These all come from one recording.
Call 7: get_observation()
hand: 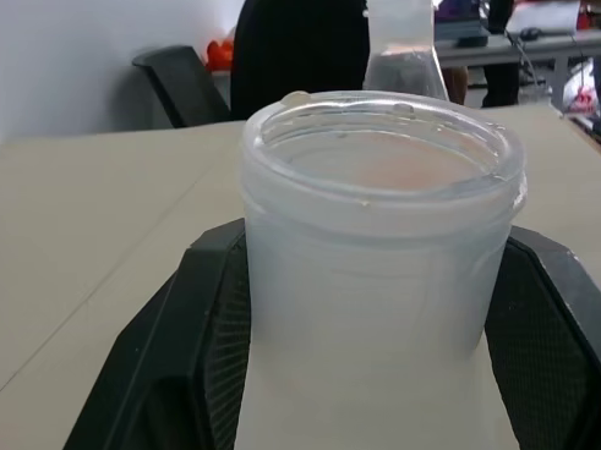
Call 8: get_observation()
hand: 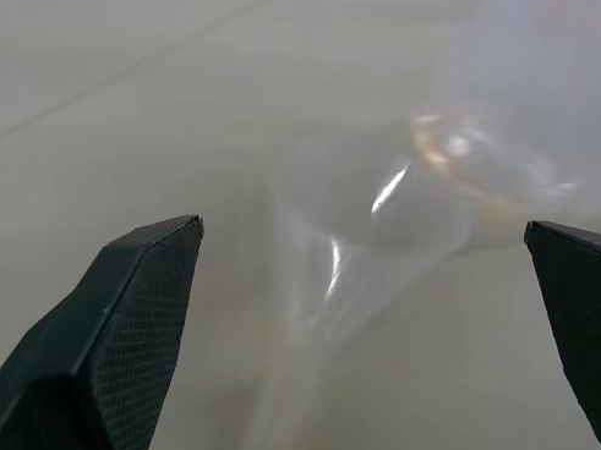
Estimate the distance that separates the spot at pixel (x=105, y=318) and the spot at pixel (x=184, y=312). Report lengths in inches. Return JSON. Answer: {"answer_in": 1.1}
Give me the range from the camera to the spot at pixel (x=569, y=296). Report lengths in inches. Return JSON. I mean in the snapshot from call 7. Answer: {"answer_in": 2.5}
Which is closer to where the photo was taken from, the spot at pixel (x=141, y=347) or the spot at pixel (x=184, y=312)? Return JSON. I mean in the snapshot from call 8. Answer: {"answer": "spot at pixel (x=141, y=347)"}
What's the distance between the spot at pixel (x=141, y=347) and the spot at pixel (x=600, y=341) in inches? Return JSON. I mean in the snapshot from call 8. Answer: {"answer_in": 2.7}
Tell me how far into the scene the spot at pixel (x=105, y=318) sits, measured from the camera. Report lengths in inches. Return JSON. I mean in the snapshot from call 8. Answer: {"answer_in": 2.5}
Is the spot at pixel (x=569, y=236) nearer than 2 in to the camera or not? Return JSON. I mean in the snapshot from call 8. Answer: {"answer": false}
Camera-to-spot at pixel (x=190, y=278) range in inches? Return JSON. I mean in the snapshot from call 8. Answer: {"answer_in": 3.8}
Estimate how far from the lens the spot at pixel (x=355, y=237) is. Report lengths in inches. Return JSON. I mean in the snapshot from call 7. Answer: {"answer_in": 2.7}
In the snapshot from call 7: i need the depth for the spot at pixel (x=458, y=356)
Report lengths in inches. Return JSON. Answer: {"answer_in": 3.4}
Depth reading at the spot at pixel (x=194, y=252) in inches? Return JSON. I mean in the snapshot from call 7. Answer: {"answer_in": 3.1}
